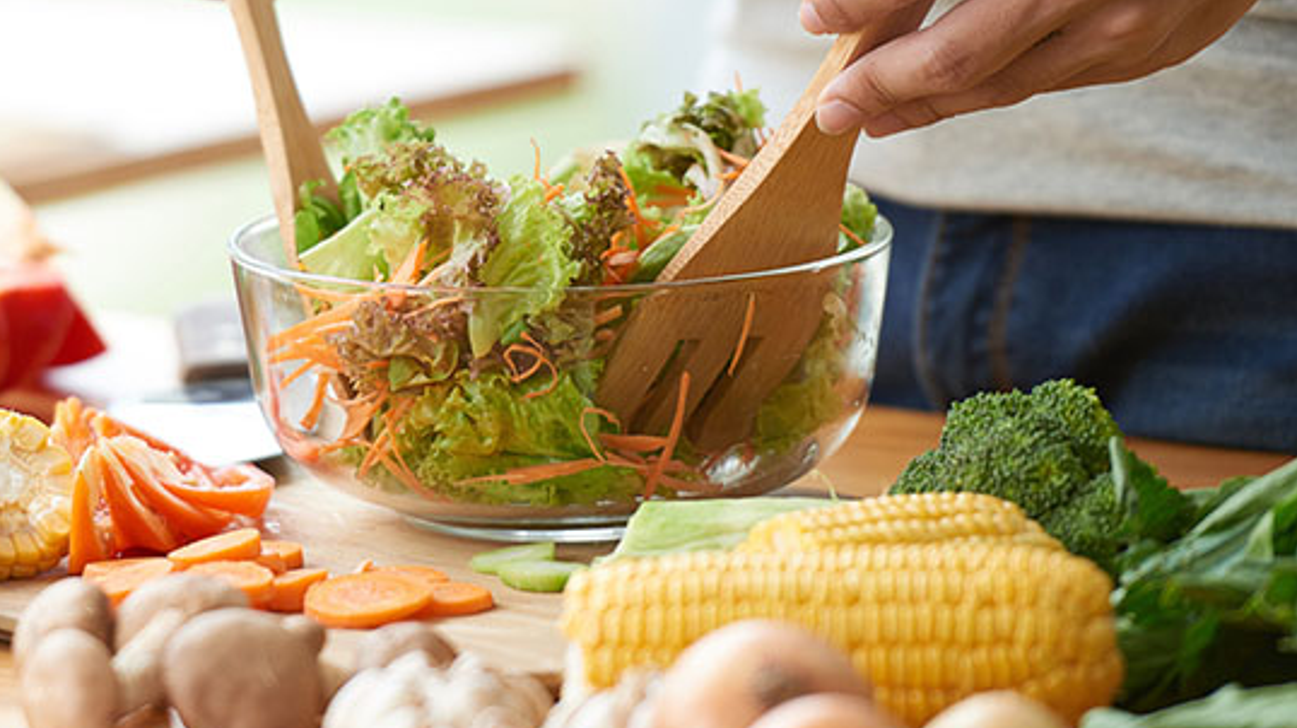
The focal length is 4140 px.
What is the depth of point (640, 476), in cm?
134.1
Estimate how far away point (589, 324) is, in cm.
133.0
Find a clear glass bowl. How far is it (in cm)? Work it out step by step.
Location: (531, 391)
Edge pixels: (251, 382), (864, 396)
Span in the image = sqrt((864 - 251)^2 + (396 - 382)^2) = 613 px
True span ≈ 19.9 cm
Depth = focal length * true span / span in the image = 4140 * 19.9 / 613 = 134.4 cm
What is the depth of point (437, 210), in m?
1.34
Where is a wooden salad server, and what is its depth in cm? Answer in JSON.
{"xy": [806, 162], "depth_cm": 133.3}
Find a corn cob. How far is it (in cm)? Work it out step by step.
Location: (871, 615)
Edge pixels: (562, 601), (1112, 630)
Span in the image = sqrt((1112 - 562)^2 + (630 - 601)^2) = 551 px
True span ≈ 15.1 cm
Depth = focal length * true span / span in the image = 4140 * 15.1 / 551 = 113.5 cm
